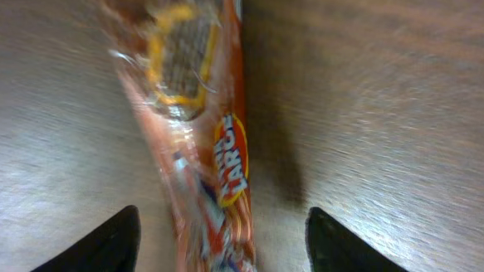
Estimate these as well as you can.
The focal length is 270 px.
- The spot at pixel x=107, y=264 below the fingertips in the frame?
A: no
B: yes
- B
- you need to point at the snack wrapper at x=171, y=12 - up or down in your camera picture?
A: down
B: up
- B
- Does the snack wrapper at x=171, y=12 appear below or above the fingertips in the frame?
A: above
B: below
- A
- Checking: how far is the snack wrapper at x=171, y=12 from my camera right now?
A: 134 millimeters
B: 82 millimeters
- B
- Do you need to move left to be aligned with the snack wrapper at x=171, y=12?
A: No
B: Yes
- B
